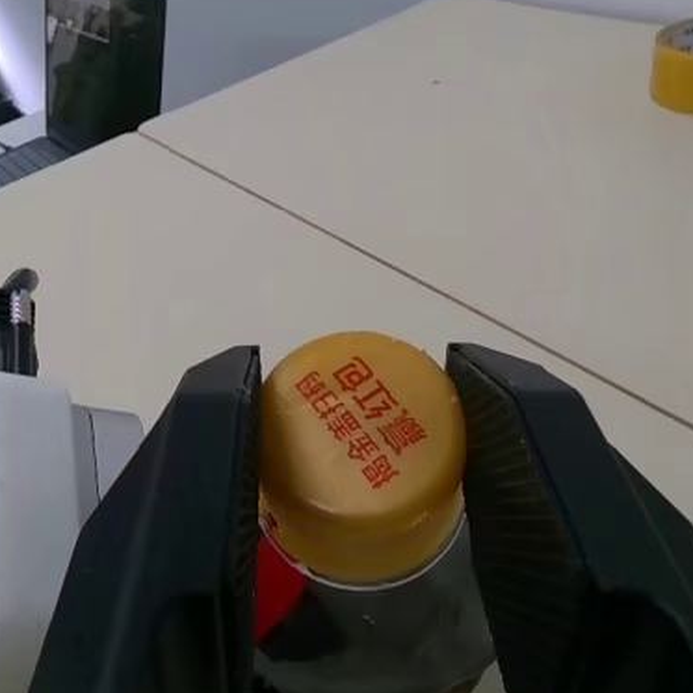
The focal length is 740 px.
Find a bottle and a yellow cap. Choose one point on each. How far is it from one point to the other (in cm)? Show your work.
Bottle: pixel (372, 578), depth ≈ 9.1 cm
Yellow cap: pixel (365, 428), depth ≈ 8.7 cm
Difference in the image plane ≈ 2.0 cm
Depth difference = 9.1 − 8.7 = 0.4 cm
Distance = √(difference in the image plane² + depth difference²) = √(2.0² + 0.4²) = 2.0 cm
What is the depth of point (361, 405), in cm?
9.0
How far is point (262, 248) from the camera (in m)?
0.44
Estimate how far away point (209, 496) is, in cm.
6.6
